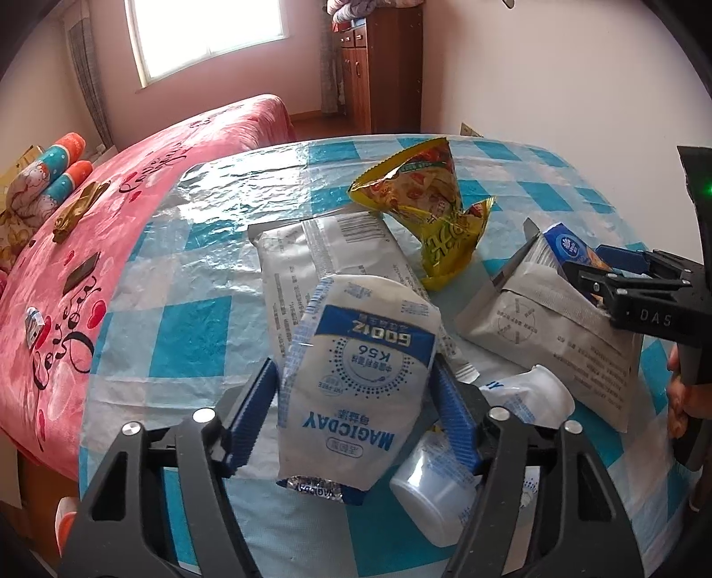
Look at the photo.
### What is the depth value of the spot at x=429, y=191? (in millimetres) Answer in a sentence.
Seen from the camera, the spot at x=429, y=191 lies at a depth of 163 millimetres.

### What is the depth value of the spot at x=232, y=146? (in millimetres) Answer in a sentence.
Seen from the camera, the spot at x=232, y=146 lies at a depth of 620 millimetres.

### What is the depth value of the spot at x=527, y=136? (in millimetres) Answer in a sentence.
Seen from the camera, the spot at x=527, y=136 lies at a depth of 616 millimetres.

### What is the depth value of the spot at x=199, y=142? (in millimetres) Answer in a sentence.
Seen from the camera, the spot at x=199, y=142 lies at a depth of 678 millimetres.

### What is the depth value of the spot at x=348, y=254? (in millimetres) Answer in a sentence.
Seen from the camera, the spot at x=348, y=254 lies at a depth of 149 millimetres.

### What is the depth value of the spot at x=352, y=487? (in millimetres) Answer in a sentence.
Seen from the camera, the spot at x=352, y=487 lies at a depth of 83 millimetres.

